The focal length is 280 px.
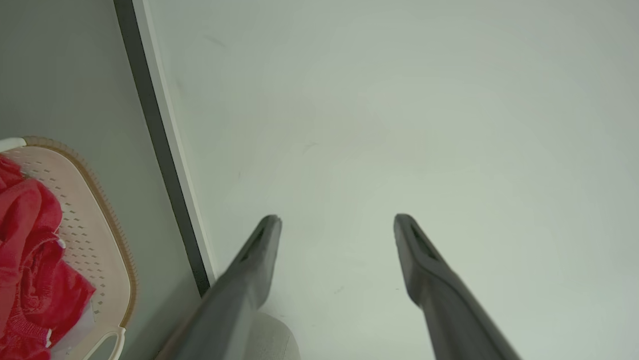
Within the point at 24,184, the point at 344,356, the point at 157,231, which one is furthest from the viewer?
the point at 344,356

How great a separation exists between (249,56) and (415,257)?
1.897 feet

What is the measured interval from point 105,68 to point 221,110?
0.220 m

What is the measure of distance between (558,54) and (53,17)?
0.850m

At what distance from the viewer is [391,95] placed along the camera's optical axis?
0.556m

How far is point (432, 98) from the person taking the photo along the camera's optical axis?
1.798 ft

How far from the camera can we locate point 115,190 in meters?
0.569

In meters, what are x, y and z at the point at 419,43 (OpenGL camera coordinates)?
(0.183, 0.248, -0.515)

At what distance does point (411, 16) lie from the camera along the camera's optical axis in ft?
1.643

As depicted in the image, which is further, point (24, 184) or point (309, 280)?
point (309, 280)

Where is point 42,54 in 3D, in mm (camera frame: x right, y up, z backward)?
(-425, 194, -432)

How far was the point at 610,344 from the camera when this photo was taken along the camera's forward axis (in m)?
0.716

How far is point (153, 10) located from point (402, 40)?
1.568ft

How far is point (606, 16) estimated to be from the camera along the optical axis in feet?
1.472

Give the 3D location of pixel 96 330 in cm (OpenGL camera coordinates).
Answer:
(-32.4, -21.7, -38.6)

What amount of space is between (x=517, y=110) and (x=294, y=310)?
0.781 metres

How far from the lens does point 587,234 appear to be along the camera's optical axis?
60.5cm

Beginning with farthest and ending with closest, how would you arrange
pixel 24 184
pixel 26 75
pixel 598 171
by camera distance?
pixel 598 171, pixel 26 75, pixel 24 184

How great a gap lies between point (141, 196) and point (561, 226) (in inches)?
38.25

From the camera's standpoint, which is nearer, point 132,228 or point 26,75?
point 26,75

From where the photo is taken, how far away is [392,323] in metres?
0.809

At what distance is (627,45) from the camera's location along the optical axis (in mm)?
457

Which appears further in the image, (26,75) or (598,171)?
(598,171)
